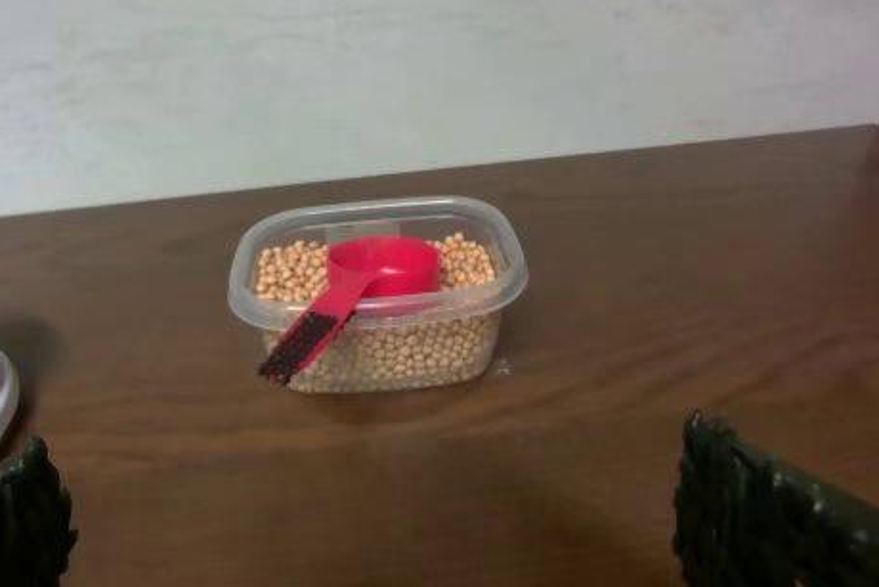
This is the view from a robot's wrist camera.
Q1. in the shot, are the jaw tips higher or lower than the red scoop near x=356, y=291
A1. lower

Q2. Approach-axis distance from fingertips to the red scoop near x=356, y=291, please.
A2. 20.1cm

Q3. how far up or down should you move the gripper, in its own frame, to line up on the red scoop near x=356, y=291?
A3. down by 6.3cm

